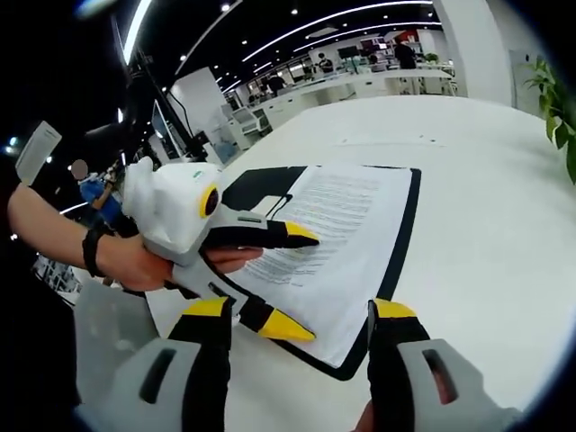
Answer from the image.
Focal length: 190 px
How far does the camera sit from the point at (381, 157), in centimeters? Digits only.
34.1
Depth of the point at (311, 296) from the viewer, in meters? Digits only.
0.183
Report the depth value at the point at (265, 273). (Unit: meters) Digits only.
0.233
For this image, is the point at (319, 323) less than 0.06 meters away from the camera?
No
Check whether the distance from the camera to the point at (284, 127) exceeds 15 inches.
Yes
